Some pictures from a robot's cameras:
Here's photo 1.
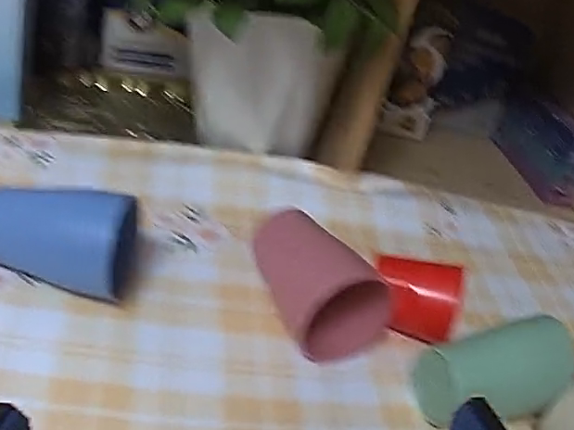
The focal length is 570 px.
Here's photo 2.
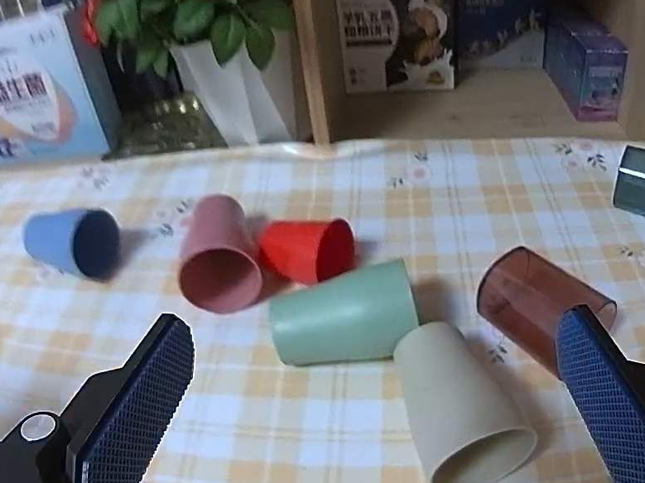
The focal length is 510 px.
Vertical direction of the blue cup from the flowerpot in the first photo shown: down
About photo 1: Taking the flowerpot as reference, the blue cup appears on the left side in the photo.
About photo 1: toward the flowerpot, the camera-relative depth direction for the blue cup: farther
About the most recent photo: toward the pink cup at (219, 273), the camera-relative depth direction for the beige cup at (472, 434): farther
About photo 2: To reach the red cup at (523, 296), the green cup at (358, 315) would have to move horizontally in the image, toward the right.
